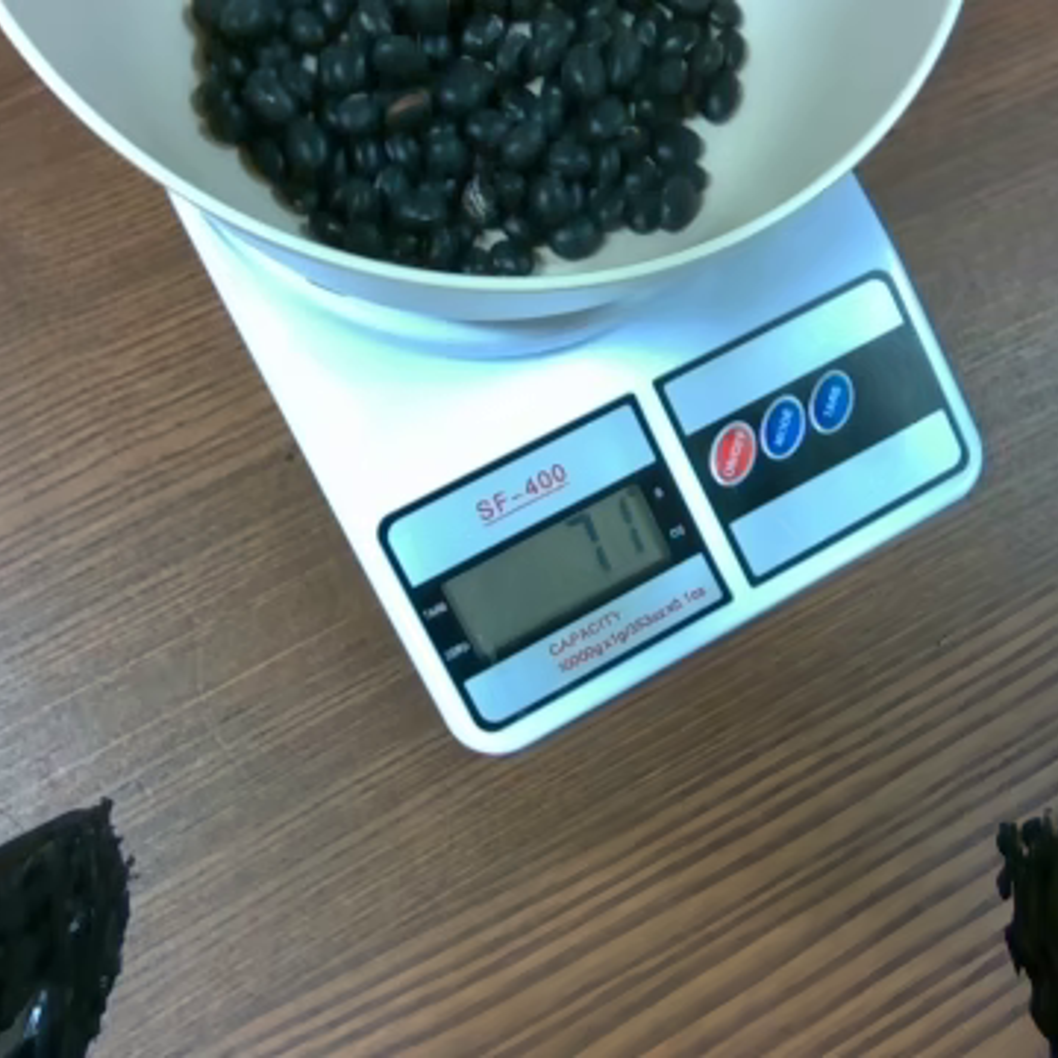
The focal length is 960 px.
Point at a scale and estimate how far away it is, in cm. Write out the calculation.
Pixel: (598, 489)
Edges: (324, 487), (869, 203)
Size in pixels = √((869 - 324)² + (487 - 203)²) = 615 px
True size ≈ 15.0 cm
Depth = focal length · true size / size in pixels = 960 · 15.0 / 615 = 23.4 cm
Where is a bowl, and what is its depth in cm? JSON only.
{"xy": [844, 54], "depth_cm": 18.1}
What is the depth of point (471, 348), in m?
0.215
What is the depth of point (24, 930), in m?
0.079
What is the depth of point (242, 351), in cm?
23.5
